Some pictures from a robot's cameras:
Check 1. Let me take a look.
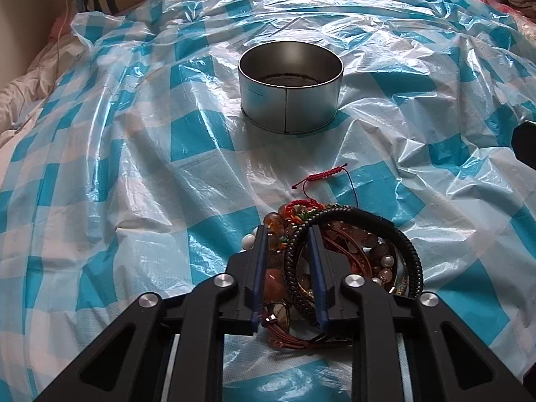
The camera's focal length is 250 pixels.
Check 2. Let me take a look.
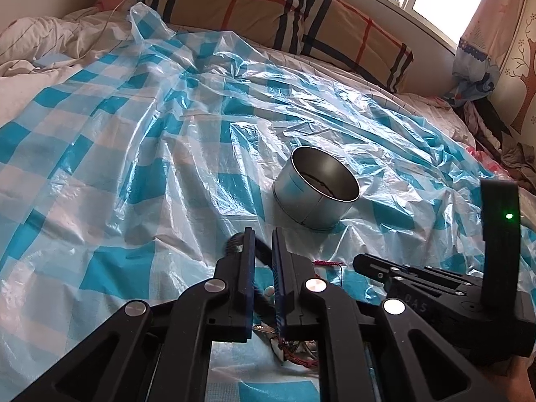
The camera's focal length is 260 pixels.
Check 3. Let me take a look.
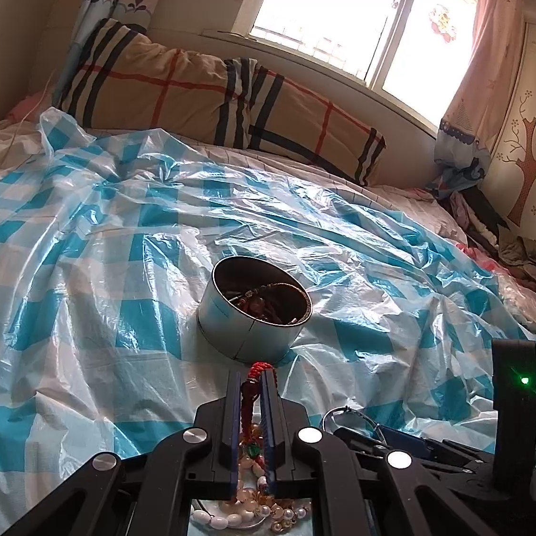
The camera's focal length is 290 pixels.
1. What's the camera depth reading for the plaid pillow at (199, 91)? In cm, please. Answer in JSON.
{"estimate_cm": 71.6}
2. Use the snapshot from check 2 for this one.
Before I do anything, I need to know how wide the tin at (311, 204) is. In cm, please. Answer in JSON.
{"estimate_cm": 8.8}
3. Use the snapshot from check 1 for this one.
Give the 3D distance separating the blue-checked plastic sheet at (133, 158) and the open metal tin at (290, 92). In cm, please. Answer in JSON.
{"estimate_cm": 15.1}
